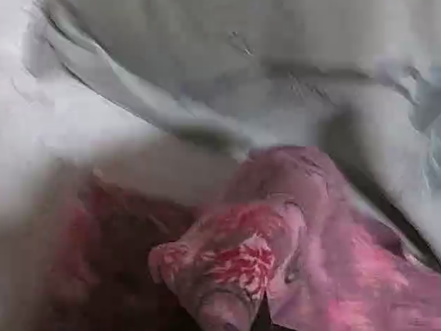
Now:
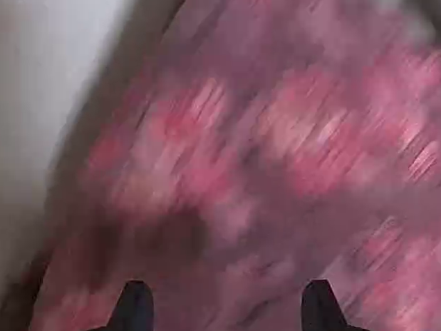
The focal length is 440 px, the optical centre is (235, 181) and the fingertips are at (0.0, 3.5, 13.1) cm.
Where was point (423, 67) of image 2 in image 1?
[360, 244]
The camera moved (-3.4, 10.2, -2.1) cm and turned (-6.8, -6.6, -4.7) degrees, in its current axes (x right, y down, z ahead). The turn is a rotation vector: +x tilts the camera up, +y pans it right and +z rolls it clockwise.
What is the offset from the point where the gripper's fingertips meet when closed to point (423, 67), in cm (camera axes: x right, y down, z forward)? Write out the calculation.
Same point in image 1: (360, 244)
Lens distortion: too large to triangulate
Depth ≈ 28.0 cm
Right of the camera ≈ 13.1 cm
Down from the camera ≈ -8.0 cm
Offset = (right, down, depth) - fingertips = (13.1, -8.0, 28.0) - (0.0, 3.5, 13.1) = (13.1, -11.5, 14.9) cm
Between the fingers? no
